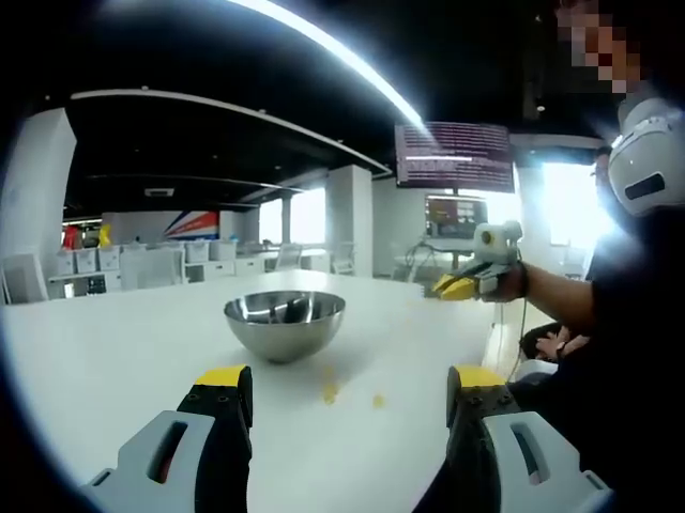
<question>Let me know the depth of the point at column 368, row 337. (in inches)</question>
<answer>Approximately 16.8 in</answer>
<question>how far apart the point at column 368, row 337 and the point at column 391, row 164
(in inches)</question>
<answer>Approximately 194.0 in</answer>
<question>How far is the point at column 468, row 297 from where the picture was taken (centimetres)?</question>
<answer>Approximately 29.0 cm</answer>
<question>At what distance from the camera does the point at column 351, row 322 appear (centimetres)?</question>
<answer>Approximately 51.2 cm</answer>
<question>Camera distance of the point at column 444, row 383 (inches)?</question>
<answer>Approximately 10.0 in</answer>
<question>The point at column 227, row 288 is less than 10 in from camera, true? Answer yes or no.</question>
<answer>No</answer>
